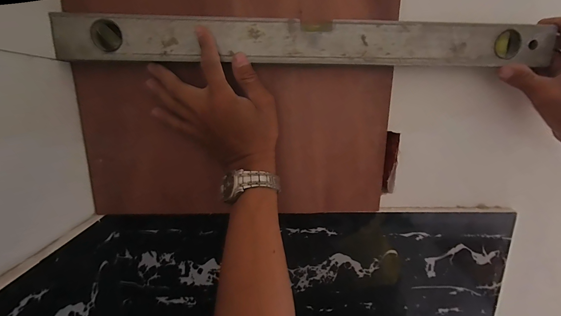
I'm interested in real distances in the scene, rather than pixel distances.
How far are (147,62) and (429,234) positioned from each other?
45.9 cm

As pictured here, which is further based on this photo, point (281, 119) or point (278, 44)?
point (281, 119)

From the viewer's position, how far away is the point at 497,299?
437 millimetres

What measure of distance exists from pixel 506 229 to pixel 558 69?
236mm

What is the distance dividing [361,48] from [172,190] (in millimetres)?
309

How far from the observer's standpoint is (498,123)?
393 millimetres

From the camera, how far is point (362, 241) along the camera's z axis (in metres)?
0.412

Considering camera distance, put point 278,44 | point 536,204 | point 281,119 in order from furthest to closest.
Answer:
point 536,204, point 281,119, point 278,44

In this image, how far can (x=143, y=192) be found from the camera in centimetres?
37.3

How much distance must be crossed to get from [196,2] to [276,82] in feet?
0.438

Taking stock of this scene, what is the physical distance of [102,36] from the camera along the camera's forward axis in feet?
1.032

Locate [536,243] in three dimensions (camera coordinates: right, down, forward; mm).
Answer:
(395, 132, 411)

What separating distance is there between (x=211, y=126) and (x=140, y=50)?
0.388ft

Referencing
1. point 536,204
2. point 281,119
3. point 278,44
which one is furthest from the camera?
point 536,204

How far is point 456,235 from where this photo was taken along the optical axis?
0.415 metres

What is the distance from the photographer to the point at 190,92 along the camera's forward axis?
31.2 cm

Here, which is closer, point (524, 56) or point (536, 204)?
point (524, 56)

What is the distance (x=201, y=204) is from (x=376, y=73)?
29.3 centimetres

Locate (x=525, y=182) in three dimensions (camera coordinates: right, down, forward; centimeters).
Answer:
(36.7, 3.6, 39.9)

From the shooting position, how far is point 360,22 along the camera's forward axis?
0.321m

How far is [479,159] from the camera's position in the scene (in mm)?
414

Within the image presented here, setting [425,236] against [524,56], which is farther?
[425,236]

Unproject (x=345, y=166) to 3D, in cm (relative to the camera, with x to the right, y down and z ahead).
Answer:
(9.2, 1.3, 38.2)
